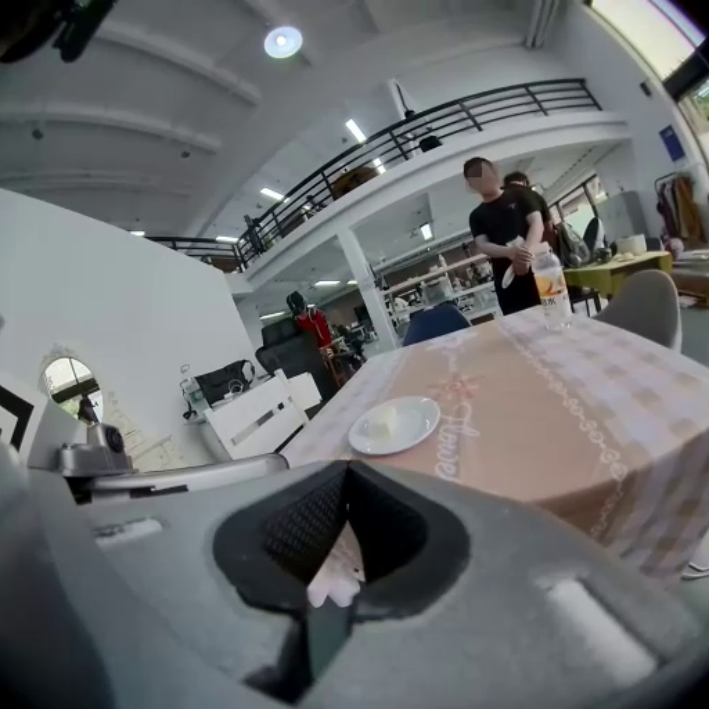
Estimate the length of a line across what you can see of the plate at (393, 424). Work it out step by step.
Physical span ≈ 14.7 cm
Edges: (352, 447), (437, 404)
Span in pixels = √((437 − 352)² + (447 − 404)²) = 95 px
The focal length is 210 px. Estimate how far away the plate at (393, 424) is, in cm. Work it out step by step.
Depth = focal length × physical span ÷ span in pixels = 210 × 14.7 ÷ 95 = 32.5 cm
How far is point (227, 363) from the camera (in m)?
1.72
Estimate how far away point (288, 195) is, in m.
3.08
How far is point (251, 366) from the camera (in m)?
1.50
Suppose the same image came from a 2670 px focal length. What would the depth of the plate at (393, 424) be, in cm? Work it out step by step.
Depth = focal length × physical span ÷ span in pixels = 2670 × 14.7 ÷ 95 = 413.1 cm
